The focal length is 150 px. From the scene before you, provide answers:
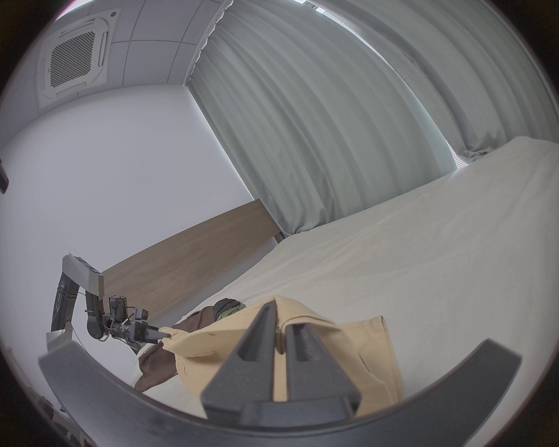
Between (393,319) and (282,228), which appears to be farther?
(282,228)

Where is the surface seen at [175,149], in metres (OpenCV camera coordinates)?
(-0.941, -0.682, 1.129)

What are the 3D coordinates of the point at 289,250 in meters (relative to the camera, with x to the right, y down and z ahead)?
(0.073, 0.175, 0.988)

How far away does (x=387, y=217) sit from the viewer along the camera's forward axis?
1.901 ft

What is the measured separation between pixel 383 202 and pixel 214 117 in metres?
1.762

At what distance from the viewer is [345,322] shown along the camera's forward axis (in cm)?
24.8

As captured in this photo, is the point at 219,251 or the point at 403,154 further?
the point at 219,251

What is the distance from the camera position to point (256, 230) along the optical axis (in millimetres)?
1321

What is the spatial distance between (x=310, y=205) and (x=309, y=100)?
0.765 metres

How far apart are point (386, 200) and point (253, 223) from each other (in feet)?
3.455

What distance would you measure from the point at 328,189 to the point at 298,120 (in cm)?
55.0

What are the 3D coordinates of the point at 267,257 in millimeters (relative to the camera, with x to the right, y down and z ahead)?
(-78, 250, 1112)

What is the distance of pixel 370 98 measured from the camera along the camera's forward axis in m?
0.612

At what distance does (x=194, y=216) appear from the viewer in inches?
43.01

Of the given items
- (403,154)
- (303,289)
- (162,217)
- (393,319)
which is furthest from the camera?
(162,217)

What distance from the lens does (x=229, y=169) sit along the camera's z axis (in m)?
1.443

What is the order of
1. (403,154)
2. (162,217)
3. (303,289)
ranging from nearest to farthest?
(303,289) → (403,154) → (162,217)

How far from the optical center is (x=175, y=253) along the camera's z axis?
0.877 m

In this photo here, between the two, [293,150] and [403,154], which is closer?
[403,154]

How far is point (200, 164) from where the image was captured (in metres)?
1.255

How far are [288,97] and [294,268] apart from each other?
112.7cm

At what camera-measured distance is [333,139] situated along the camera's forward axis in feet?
2.850

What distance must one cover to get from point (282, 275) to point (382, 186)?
0.799 metres
